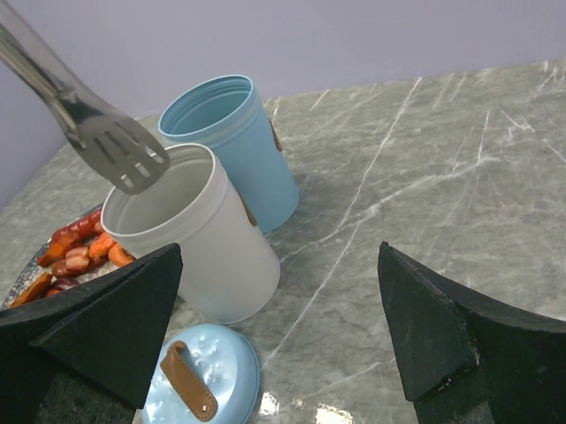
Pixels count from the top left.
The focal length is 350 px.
What depth would a depth sensor at the camera report for the white cup seen at (190, 238)?
Answer: 0.266 meters
For my depth test, please say which of the food seen at (76, 252) and the blue cup seen at (234, 132) is the farther object.
Answer: the food
Please tell me the depth of the spot at pixel (488, 358) as seen from the camera.
Answer: 0.064 meters
Could you figure out which of the spot at pixel (350, 77) and the spot at pixel (260, 128) is farther away?
Answer: the spot at pixel (350, 77)
Estimate how far from the lens the spot at pixel (429, 114) is.
Answer: 0.472 meters
Please tell me the depth of the spot at pixel (375, 306) as seen from the camera.
Answer: 0.320 meters
